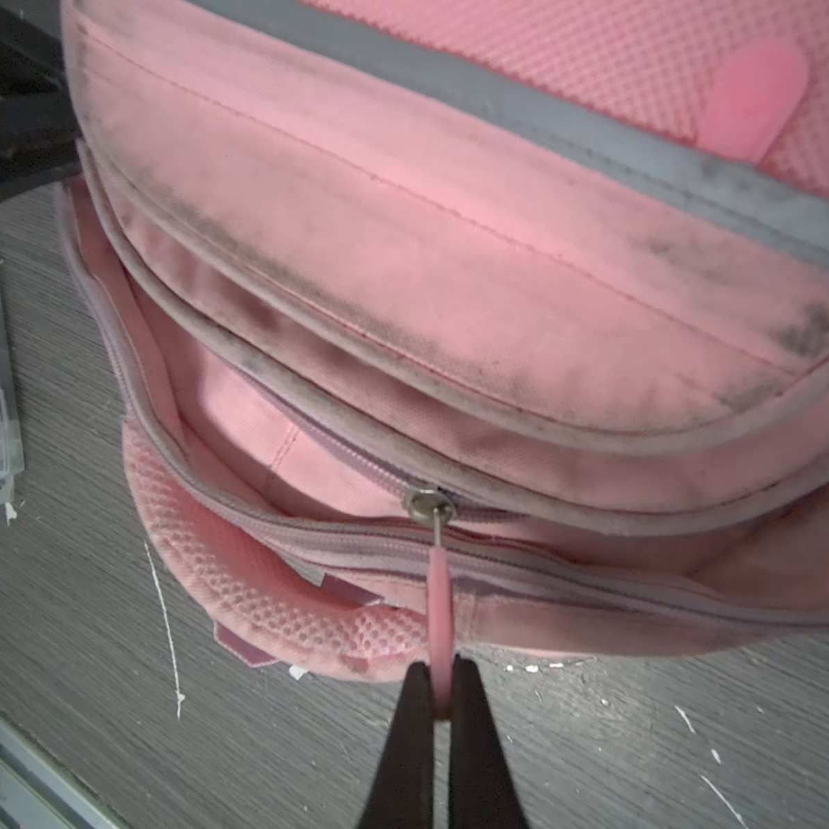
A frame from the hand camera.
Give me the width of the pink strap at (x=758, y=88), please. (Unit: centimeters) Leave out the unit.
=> 1.3
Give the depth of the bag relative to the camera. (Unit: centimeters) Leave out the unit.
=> 8.3
